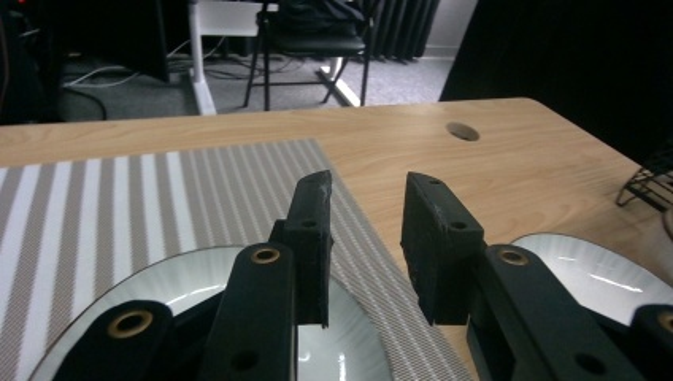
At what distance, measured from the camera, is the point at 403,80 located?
2256 mm

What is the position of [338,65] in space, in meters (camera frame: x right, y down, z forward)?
(0.012, -0.716, 1.969)

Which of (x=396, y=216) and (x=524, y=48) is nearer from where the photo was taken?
(x=396, y=216)

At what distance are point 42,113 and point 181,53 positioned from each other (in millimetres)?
871

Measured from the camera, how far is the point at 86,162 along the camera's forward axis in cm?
31.8

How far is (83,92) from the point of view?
1521mm

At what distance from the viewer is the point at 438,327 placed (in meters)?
0.254

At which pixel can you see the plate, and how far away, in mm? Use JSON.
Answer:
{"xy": [159, 292], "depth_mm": 171}

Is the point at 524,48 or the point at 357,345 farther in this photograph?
the point at 524,48

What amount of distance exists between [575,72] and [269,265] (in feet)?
5.410

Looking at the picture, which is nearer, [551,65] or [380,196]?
[380,196]

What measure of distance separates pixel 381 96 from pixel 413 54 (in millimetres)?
729

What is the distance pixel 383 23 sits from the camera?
7.345 feet

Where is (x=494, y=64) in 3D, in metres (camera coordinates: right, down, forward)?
(0.658, -0.530, 1.431)

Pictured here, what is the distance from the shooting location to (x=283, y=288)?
6.1 centimetres

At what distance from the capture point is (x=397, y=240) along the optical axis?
314mm

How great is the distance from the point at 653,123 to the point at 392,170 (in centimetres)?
124.8

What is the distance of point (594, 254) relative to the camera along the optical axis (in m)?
0.294
